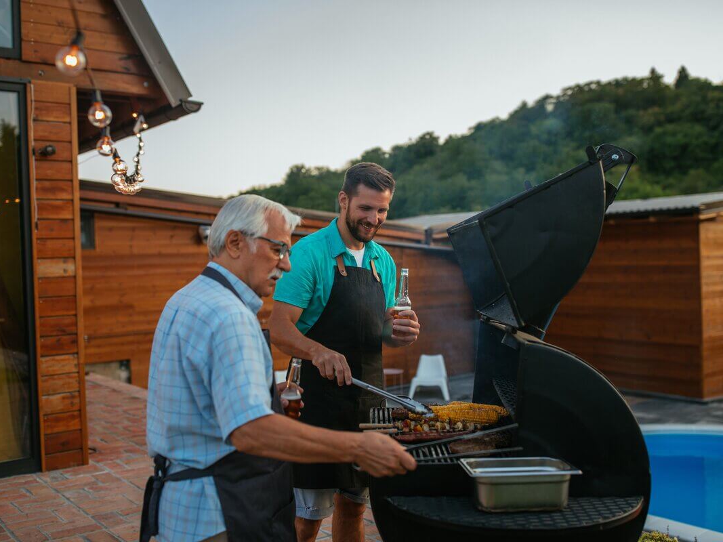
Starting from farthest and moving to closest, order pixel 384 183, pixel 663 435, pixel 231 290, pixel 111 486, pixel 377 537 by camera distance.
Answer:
pixel 663 435 > pixel 111 486 > pixel 377 537 > pixel 384 183 > pixel 231 290

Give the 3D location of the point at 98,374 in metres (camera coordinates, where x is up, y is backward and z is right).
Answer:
(-1.60, -9.59, -4.05)

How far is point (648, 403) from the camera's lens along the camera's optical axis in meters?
10.00

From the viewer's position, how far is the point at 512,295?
7.16ft

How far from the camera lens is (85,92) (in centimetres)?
588

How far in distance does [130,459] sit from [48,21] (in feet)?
11.6

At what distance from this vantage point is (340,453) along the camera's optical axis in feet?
5.51

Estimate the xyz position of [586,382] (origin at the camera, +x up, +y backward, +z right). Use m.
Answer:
(-0.37, -2.05, 0.74)

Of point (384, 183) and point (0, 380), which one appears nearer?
point (384, 183)

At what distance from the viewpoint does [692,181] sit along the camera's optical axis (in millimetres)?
25474

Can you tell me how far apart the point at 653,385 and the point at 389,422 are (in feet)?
31.0

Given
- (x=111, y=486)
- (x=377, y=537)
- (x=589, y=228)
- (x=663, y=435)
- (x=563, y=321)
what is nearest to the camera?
(x=589, y=228)

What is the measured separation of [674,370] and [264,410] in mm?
10345

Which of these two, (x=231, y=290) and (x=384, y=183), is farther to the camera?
(x=384, y=183)

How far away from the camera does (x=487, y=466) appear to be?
196 centimetres

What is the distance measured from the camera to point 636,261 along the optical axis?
1083cm

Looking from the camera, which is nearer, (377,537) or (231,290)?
(231,290)

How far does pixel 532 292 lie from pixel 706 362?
30.6ft

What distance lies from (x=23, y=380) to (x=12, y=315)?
1.66 ft

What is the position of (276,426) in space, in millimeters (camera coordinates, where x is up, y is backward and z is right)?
(-404, -1616, -220)

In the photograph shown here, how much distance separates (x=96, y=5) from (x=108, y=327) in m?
5.90

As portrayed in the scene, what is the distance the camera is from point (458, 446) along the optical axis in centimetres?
216

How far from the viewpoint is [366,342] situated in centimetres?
287
